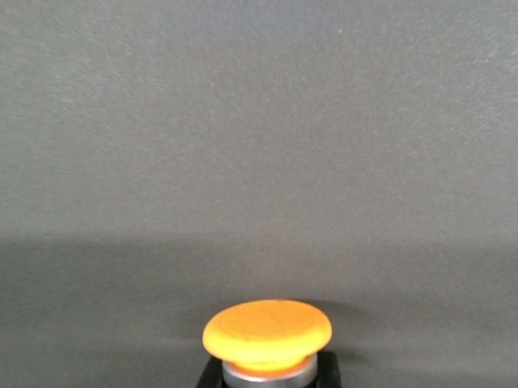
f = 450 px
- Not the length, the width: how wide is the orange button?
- Roughly 39 millimeters
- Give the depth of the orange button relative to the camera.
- Roughly 133 millimeters
